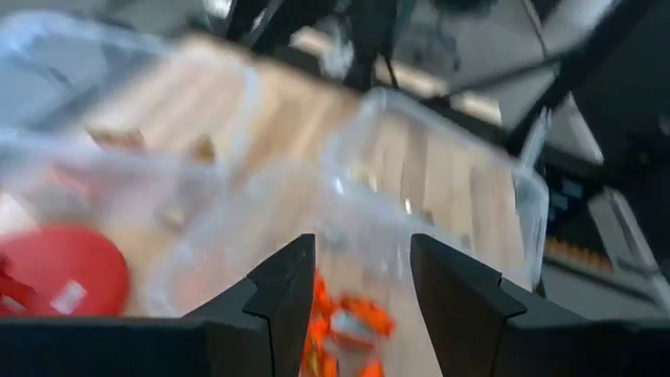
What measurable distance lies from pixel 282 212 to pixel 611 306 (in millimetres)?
2034

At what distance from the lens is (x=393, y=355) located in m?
0.393

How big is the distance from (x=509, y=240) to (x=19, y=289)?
2.042ft

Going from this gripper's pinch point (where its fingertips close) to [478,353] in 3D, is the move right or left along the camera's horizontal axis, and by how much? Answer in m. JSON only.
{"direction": "right", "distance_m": 0.018}

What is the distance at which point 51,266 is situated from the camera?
12.98 inches

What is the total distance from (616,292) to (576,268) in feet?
0.753

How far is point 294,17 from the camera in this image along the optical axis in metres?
0.284

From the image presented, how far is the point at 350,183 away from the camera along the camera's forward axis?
35.2 centimetres

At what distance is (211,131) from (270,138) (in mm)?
93

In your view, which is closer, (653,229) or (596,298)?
(596,298)

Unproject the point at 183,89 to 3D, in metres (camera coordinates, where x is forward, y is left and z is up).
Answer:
(0.588, 0.268, 0.178)

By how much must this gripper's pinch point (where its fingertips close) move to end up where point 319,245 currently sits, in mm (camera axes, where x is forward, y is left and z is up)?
(352, 34, -54)

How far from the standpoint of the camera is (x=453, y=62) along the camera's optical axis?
295.0 cm

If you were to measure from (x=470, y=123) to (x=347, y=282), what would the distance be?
19.89 inches

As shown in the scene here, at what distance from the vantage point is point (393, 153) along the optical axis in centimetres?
63.2

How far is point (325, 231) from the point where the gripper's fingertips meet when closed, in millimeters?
371

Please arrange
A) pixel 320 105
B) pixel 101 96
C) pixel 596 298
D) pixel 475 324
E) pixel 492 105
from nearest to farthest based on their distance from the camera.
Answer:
pixel 475 324 < pixel 101 96 < pixel 320 105 < pixel 492 105 < pixel 596 298

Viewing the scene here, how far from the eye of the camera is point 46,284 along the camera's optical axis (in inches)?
12.54

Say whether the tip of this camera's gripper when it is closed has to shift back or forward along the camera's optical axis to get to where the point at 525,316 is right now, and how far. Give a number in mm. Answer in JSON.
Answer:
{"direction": "back", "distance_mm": 51}

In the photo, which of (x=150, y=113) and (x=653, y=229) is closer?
(x=150, y=113)

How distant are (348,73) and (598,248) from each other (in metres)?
2.089

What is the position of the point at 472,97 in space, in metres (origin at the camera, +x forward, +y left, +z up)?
(0.848, -0.340, 0.235)

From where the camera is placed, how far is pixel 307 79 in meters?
0.714

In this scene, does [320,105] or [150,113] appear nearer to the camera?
[150,113]

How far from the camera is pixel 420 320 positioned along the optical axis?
431mm

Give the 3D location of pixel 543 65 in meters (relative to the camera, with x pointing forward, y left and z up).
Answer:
(0.619, -0.381, 0.233)

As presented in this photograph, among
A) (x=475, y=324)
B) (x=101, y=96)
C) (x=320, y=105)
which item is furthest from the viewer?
(x=320, y=105)
